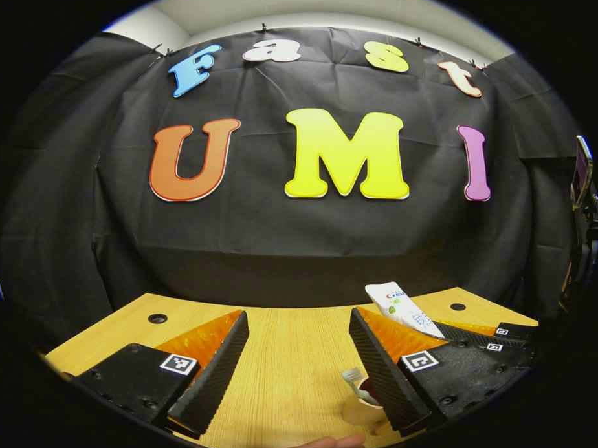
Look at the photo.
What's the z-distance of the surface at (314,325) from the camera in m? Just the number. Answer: 0.399
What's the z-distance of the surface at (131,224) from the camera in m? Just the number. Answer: 0.448
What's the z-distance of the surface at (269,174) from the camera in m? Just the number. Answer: 0.487
